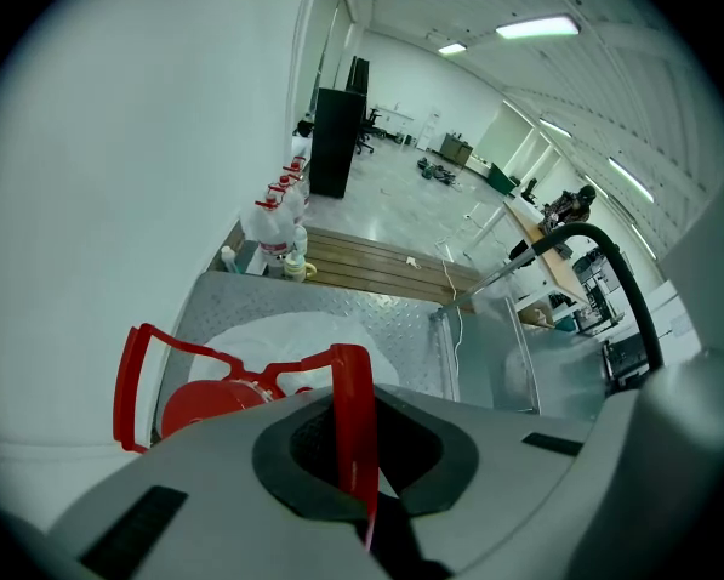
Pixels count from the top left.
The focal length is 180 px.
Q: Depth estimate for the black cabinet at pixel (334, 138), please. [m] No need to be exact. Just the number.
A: 1.4
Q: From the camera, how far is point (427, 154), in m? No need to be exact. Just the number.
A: 4.4
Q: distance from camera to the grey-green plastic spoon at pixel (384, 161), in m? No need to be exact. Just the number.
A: no grey-green plastic spoon in this image
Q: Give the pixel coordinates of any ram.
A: no ram visible
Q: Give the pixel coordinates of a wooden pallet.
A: (381, 266)
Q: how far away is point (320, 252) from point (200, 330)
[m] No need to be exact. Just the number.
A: 0.9
